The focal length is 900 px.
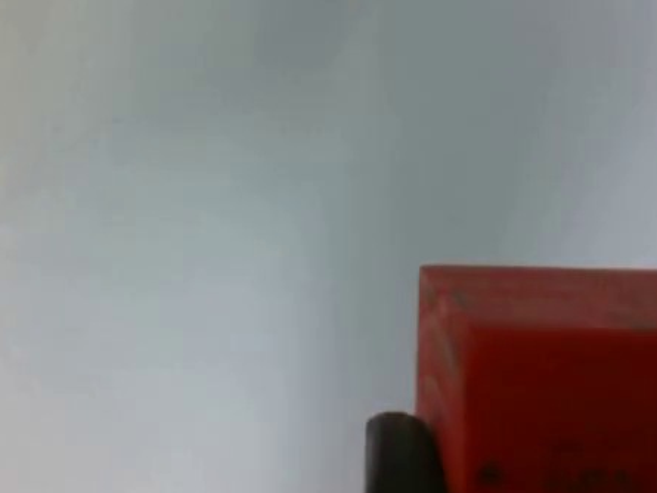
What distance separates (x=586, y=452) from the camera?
0.287ft

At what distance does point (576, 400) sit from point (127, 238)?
19.6 centimetres

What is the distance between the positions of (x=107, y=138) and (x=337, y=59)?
7.0 cm

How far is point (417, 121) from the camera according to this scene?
25.9 centimetres

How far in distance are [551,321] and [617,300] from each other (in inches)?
0.65

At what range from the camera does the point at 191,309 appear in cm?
26.7

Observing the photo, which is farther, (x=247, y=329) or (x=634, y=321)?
(x=247, y=329)

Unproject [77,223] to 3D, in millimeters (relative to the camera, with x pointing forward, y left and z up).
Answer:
(262, 74, 7)

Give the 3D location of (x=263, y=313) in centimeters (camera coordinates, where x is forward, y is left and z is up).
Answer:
(26.8, 1.9, -2.0)

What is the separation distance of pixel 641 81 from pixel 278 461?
15.3 centimetres

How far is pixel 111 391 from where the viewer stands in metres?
0.27

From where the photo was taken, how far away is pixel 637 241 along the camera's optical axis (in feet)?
0.88

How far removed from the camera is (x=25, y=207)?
0.26 m

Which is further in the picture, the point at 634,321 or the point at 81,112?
the point at 81,112

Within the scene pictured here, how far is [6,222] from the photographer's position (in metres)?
0.26

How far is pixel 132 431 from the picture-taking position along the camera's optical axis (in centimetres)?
27.3

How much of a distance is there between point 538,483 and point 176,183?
0.620ft

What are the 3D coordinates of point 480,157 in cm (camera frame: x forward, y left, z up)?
(26.2, -4.4, 2.6)

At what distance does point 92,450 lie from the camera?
27.4 centimetres
